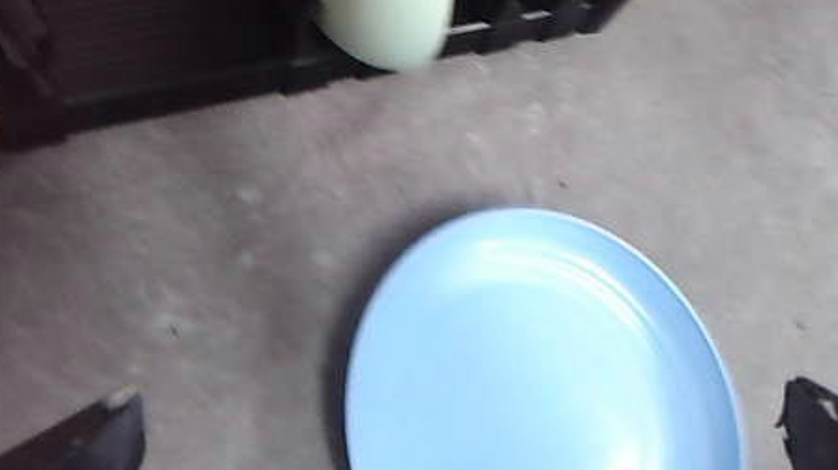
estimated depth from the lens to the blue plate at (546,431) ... 39 cm
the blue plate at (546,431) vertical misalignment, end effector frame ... 16 cm down
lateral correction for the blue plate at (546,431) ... right
